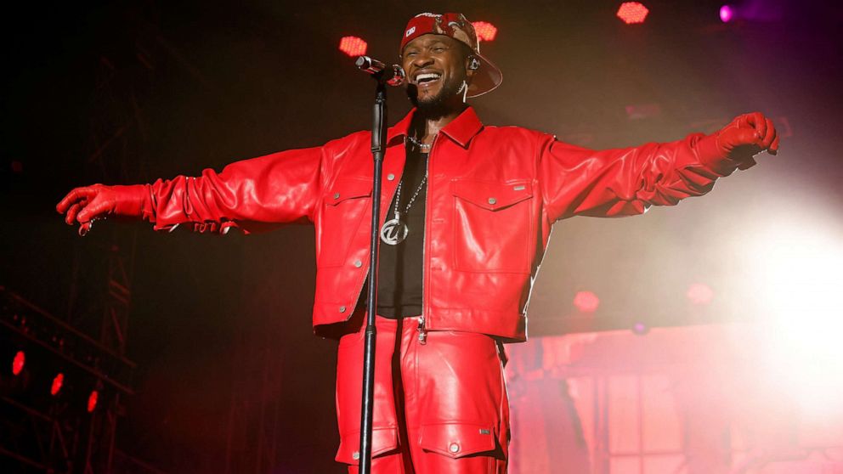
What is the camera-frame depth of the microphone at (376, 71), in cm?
311.3
